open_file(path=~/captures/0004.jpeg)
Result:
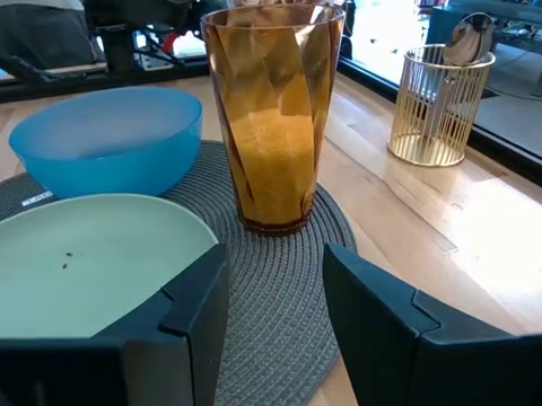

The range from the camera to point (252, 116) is 0.236 metres.
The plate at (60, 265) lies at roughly 0.267 metres from the camera.
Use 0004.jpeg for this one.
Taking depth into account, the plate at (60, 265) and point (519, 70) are 3.703 metres apart.
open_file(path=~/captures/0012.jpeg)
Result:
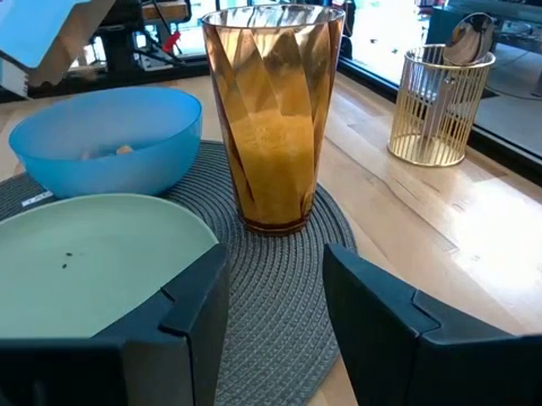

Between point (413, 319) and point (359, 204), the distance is 0.272 metres.
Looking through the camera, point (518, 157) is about 0.373 metres away.
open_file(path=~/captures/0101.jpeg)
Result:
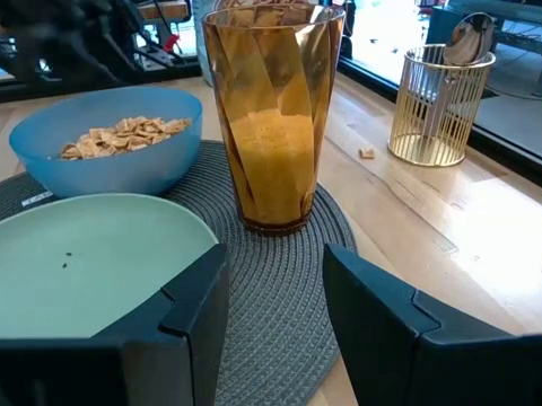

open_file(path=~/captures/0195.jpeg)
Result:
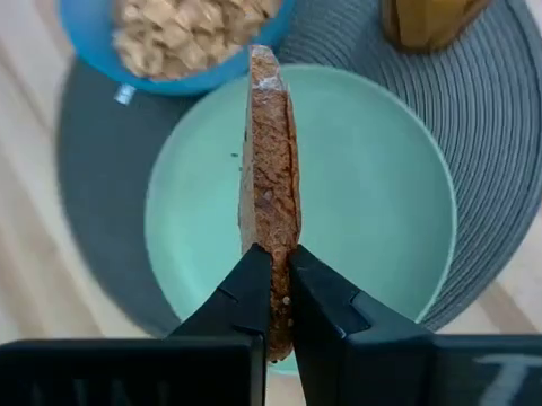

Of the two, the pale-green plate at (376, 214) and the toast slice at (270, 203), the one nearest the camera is the toast slice.
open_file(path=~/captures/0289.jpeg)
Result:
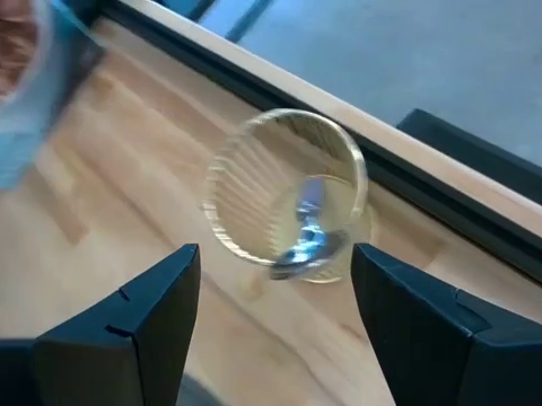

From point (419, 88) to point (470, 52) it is 0.186 metres.
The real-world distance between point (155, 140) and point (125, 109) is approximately 0.067 metres.
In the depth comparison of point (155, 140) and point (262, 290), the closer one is point (262, 290).
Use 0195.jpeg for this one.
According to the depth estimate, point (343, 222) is 0.266 metres from the camera.
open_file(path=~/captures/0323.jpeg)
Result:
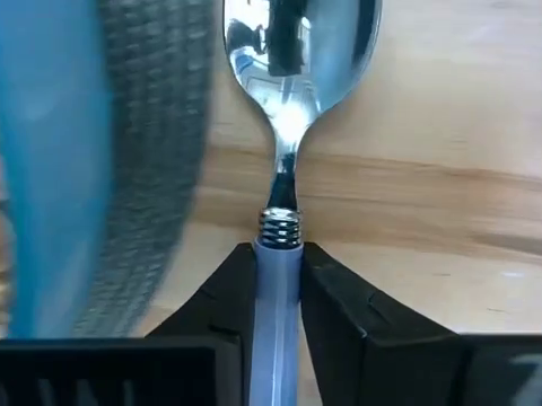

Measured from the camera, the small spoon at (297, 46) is 0.087 metres away.
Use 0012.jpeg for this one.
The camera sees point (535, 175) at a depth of 0.360 metres.
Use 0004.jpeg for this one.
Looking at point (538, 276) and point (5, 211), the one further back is point (5, 211).
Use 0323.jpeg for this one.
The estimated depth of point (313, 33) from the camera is 0.086 metres.
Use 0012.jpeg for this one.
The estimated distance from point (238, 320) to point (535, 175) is 0.318 metres.
